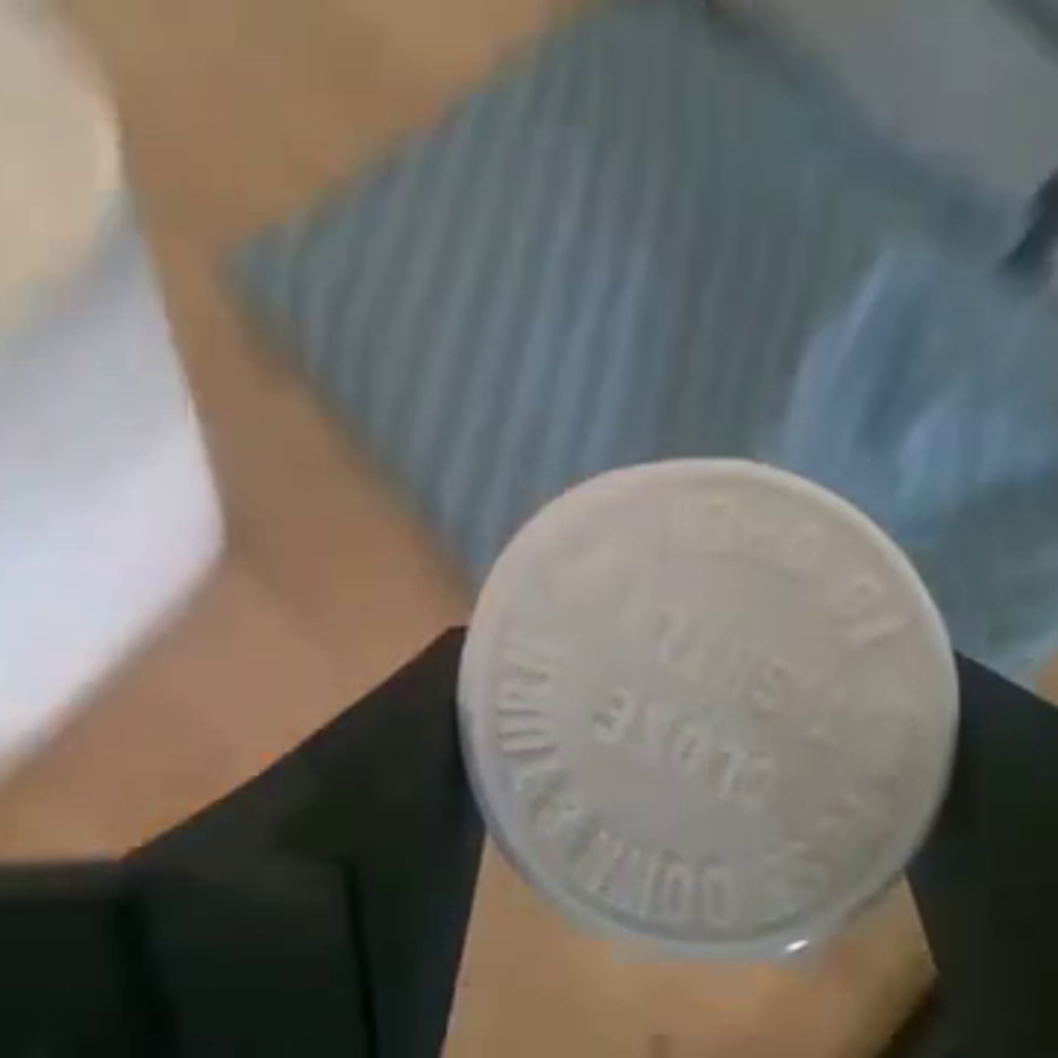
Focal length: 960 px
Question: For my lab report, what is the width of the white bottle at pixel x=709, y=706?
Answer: 4.3 centimetres

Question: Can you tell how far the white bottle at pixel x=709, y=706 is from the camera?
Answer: 8.7 centimetres

